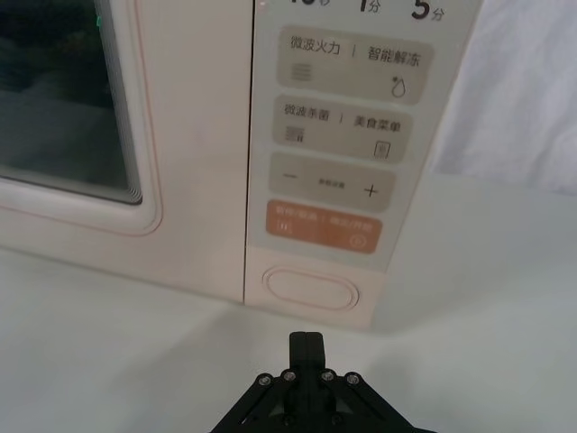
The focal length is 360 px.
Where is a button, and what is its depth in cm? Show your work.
Position in the image: (310, 290)
Endpoints: (263, 278), (356, 300)
Span in pixels = sqrt((356 - 263)**2 + (300 - 278)**2) = 96 px
Actual span ~ 5.6 cm
Distance from the camera = focal length * actual span / span in pixels = 360 * 5.6 / 96 = 21.0 cm
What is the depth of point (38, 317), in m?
0.224
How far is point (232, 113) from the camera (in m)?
0.159
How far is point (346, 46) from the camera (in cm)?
13.4
